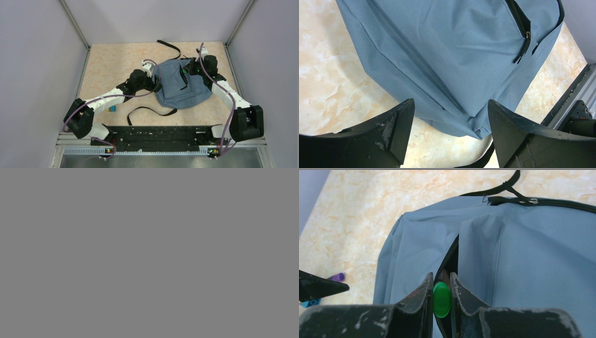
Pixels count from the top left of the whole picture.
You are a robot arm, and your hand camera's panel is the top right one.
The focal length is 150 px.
**Question:** For this frame, decide whether the end effector is aligned with the bag near (x=449, y=60) to within 2 cm. True or false?
**Answer:** true

**Question:** In gripper-forward terms, how far away is the bag near (x=449, y=60) from the tips?
**Answer:** 7 cm

